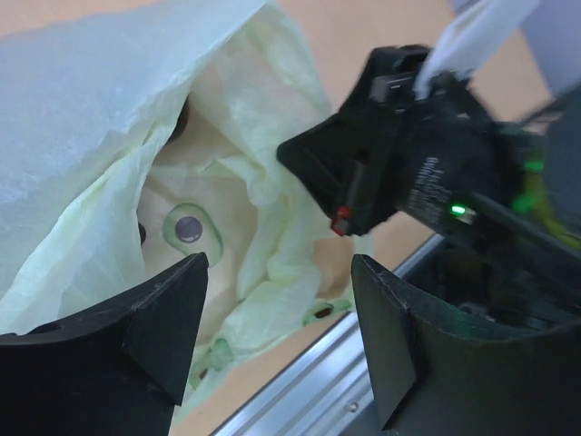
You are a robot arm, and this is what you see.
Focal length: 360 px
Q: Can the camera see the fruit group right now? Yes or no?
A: No
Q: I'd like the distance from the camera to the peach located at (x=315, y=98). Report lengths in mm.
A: I don't see any peach in this image.
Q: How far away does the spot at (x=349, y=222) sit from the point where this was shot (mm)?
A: Estimated at 200 millimeters.
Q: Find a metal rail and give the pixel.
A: (x=300, y=391)
